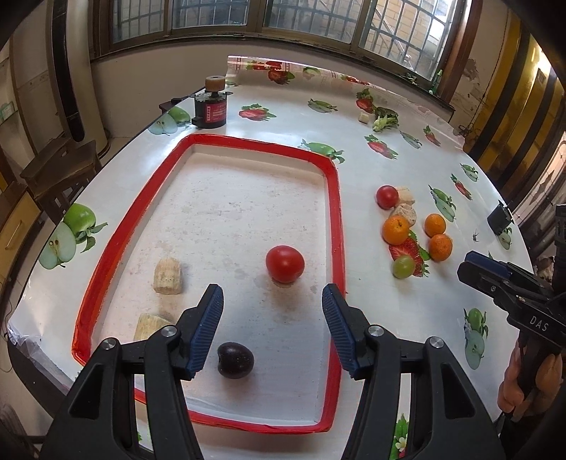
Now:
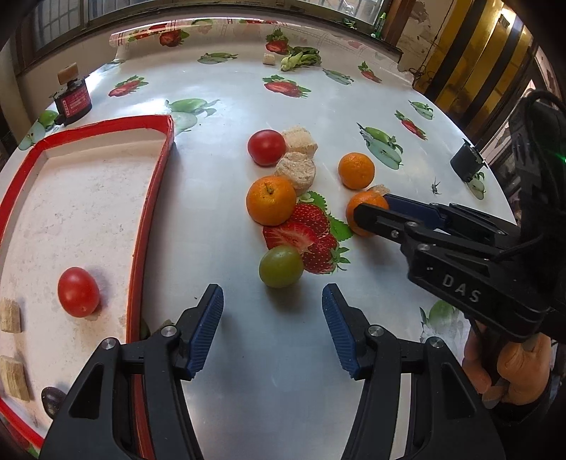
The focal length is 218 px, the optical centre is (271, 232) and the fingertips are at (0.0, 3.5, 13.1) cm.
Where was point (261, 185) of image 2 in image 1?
[394, 220]
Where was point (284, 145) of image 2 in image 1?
[398, 197]
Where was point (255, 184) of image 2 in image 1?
[389, 219]
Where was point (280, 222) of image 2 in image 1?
[398, 244]
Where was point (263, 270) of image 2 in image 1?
[393, 268]
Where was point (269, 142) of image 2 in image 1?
[390, 194]
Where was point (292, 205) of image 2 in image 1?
[407, 235]
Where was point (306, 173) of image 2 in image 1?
[412, 218]
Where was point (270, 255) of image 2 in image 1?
[398, 261]
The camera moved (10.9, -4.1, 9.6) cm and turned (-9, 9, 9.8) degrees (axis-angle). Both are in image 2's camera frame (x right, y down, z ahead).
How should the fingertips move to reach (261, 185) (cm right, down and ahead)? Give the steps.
Same point in image 1: (394, 220)
Lens distortion: too large to triangulate
Depth by eye ≈ 14.5 cm
Right of the camera = (x - centre x) * depth / focal length = (261 - 271) * 14.5 / 218 = -0.7 cm
Down from the camera = (y - centre y) * depth / focal length = (185 - 232) * 14.5 / 218 = -3.1 cm
From the fingertips = (right, down, depth) - fingertips = (-0.7, -3.1, 14.5) - (0.0, 3.5, 13.1) = (-0.7, -6.6, 1.4) cm
Between the fingers? no
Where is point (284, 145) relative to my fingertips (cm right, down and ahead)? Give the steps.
Same point in image 1: (398, 197)
Lens distortion: too large to triangulate
Depth by eye ≈ 18.0 cm
Right of the camera ≈ 1.1 cm
Down from the camera ≈ -7.6 cm
From the fingertips = (right, down, depth) - fingertips = (1.1, -7.6, 18.0) - (0.0, 3.5, 13.1) = (1.1, -11.1, 4.9) cm
Between the fingers? no
